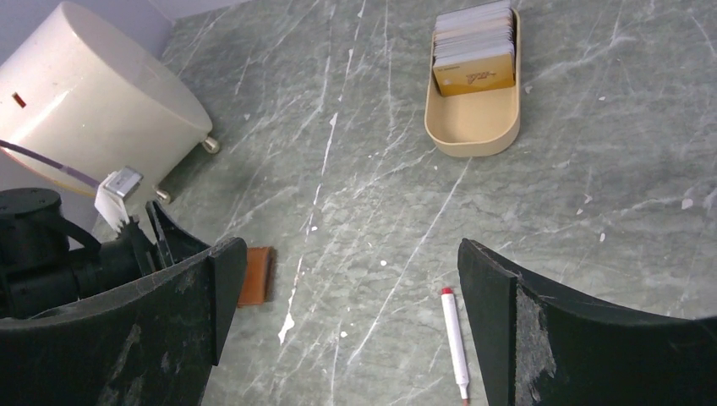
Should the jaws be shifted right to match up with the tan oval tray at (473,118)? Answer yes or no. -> yes
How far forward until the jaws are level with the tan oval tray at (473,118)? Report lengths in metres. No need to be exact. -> ~0.28 metres
